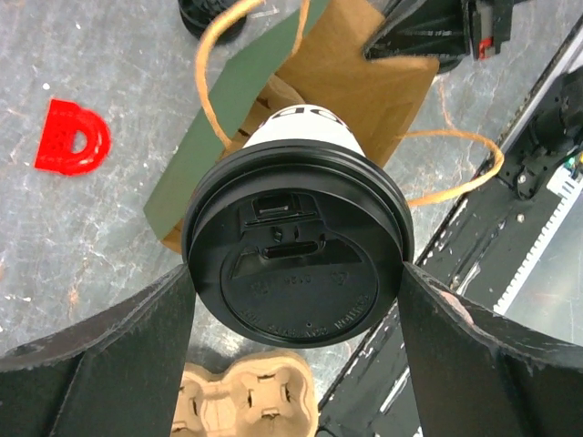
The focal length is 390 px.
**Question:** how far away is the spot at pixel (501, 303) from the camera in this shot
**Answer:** 0.520 metres

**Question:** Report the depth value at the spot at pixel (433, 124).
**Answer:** 0.559 metres

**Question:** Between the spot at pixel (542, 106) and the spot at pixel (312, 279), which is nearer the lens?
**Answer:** the spot at pixel (312, 279)

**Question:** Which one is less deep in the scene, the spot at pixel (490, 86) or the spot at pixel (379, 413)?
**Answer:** the spot at pixel (379, 413)

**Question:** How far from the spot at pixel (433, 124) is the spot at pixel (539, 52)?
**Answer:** 0.210 metres

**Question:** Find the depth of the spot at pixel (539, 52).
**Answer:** 0.582 metres

